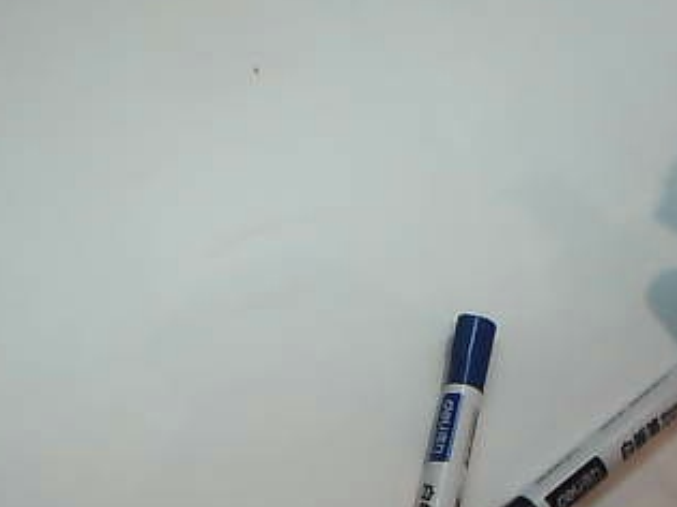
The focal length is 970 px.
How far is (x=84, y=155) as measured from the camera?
0.437 m

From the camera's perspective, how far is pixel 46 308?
1.314 feet

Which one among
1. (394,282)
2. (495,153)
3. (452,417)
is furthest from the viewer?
(495,153)

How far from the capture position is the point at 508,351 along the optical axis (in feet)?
1.375

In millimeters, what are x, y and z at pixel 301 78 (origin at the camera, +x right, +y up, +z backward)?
(-18, 85, -471)

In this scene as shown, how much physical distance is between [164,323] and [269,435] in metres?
0.064

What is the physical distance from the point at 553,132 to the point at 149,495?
0.251 meters

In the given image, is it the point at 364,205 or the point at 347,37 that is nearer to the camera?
the point at 364,205

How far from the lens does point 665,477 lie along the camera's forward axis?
402mm

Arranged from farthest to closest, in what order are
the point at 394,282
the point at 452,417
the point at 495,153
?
the point at 495,153 → the point at 394,282 → the point at 452,417

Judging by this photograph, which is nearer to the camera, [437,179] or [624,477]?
[624,477]

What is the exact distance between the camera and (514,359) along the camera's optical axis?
1.369 ft

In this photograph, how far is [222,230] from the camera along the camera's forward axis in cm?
42.7

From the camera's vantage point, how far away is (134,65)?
1.520ft

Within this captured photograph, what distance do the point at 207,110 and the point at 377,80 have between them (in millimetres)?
85

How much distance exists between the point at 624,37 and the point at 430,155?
0.414 feet

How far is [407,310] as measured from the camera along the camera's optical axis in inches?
16.60

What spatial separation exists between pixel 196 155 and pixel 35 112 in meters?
0.079

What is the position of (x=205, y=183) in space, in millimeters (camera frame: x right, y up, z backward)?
(-60, 32, -437)

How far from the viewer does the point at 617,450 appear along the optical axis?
0.392 metres

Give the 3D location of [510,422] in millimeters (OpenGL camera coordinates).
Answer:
(68, -68, -404)

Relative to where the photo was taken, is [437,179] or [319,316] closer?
[319,316]

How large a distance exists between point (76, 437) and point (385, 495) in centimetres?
12.3
